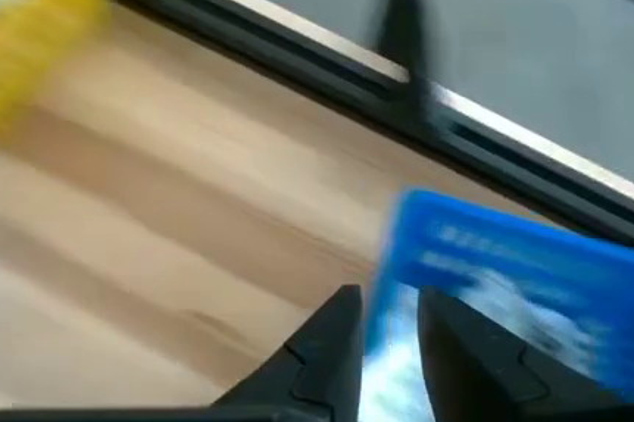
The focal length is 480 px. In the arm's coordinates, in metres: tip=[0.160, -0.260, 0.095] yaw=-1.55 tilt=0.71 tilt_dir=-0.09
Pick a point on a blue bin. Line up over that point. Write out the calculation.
Blue bin: at (614, 287)
Going straight down, the gripper lands at: (353, 343)
Gap right in the picture ≈ 0.099 m
Gap up in the picture ≈ 0.019 m
Picture right, in the arm's axes = (cos(yaw), sin(yaw)) = (cos(-1.55), sin(-1.55)) = (0.021, -1.000)
Picture up, in the arm's axes = (-sin(yaw), cos(yaw)) = (1.000, 0.021)
Move = gap right · picture right + gap up · picture up = 0.099 · (0.021, -1.000) + 0.019 · (1.000, 0.021) = (0.021, -0.099) m
Target = tip + move = (0.160, -0.260) + (0.021, -0.099) = (0.181, -0.359) m
Distance to move = √(0.021² + (-0.099)²) = 0.101 m
Already lined up (within 0.02 m)? 0.101 ≥ 0.02, so no
